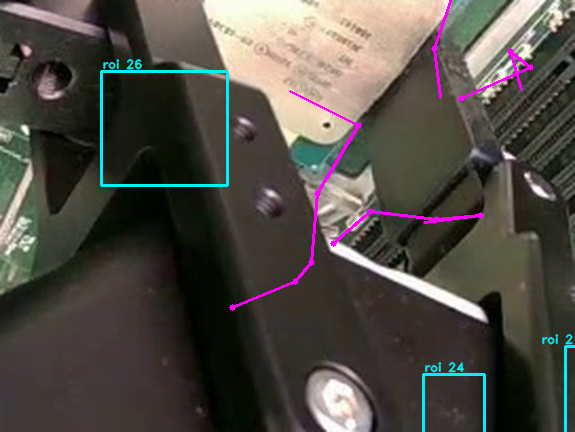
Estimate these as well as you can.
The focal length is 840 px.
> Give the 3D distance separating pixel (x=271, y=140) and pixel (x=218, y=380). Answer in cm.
3.1cm.
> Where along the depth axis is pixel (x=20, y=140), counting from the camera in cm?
16.9cm.
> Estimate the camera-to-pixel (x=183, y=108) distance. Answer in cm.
8.8cm.
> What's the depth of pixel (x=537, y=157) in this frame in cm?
17.4cm.
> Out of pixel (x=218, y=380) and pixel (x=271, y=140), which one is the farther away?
Pixel (x=271, y=140).
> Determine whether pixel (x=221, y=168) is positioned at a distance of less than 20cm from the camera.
Yes.
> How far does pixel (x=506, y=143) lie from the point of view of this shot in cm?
17.1cm.
